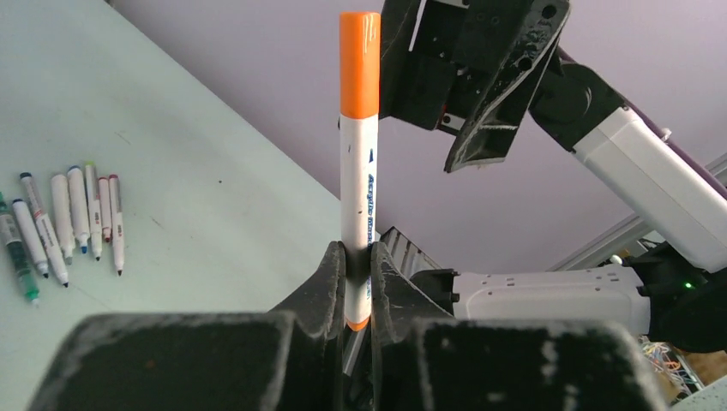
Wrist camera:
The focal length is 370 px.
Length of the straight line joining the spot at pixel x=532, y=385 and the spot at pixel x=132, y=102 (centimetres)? ~63.5 centimeters
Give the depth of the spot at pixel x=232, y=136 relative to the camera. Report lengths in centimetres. ~63.7 centimeters
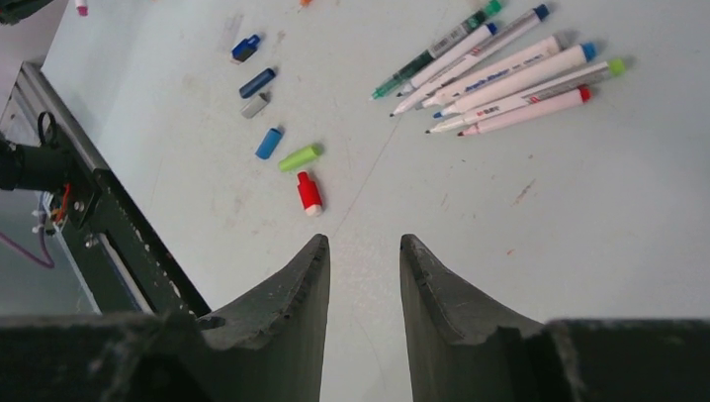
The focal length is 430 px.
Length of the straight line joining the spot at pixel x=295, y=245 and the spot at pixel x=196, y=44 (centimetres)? ~28.2 centimeters
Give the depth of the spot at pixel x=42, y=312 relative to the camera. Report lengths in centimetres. ~63.4 centimeters
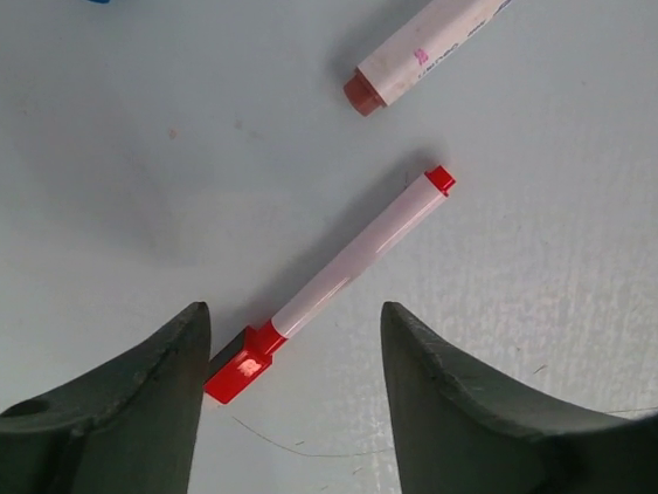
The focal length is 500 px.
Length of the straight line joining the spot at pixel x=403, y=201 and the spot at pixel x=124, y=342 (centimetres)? ~10.7 centimeters
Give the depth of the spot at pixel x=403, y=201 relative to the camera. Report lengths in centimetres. ~14.7 centimeters
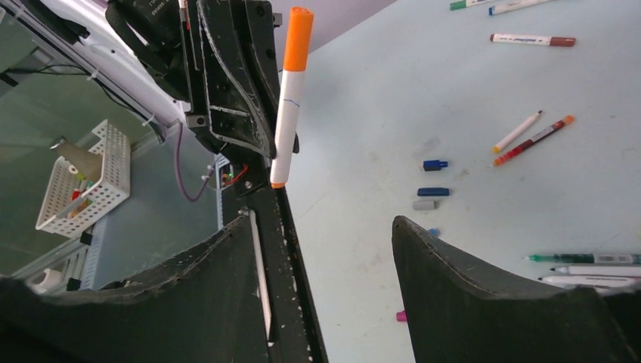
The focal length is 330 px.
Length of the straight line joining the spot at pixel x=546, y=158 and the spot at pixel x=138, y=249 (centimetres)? ~75.1 centimeters
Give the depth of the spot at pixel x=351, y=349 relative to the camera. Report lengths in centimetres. ~39.9 centimeters
